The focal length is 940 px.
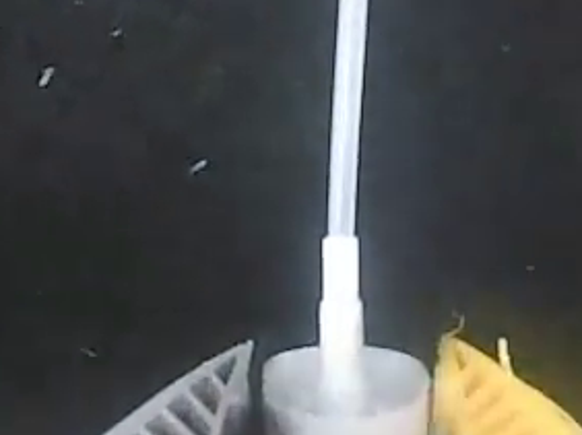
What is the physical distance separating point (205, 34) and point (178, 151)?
0.90 inches

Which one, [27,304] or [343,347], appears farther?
[27,304]

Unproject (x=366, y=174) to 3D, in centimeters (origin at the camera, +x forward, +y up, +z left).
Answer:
(17.6, 0.8, -1.4)

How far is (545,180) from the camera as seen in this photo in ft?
0.569

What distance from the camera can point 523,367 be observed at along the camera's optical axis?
0.627 ft

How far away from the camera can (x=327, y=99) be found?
170 millimetres

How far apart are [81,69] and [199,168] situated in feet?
0.088

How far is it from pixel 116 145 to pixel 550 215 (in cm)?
8.2

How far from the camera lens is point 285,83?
16.9cm

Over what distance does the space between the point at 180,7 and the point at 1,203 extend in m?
0.052

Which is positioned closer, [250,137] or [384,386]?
[384,386]

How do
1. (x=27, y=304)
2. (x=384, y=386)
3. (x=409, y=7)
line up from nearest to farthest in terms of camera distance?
(x=384, y=386) < (x=409, y=7) < (x=27, y=304)

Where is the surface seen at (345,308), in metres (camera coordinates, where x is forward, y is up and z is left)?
(0.125, -0.012, -0.007)

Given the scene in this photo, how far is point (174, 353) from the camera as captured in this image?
0.195 metres

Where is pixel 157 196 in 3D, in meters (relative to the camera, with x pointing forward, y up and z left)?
(0.181, 0.004, 0.025)

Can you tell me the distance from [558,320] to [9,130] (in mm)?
111

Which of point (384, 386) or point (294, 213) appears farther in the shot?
point (294, 213)

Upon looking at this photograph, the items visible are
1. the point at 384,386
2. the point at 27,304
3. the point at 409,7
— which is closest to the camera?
the point at 384,386

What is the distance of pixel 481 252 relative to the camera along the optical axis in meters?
0.181

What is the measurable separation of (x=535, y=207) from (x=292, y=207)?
0.047 metres

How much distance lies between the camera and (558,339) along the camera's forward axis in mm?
188

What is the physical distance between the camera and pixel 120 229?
0.184 m

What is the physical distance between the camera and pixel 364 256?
18.3 cm
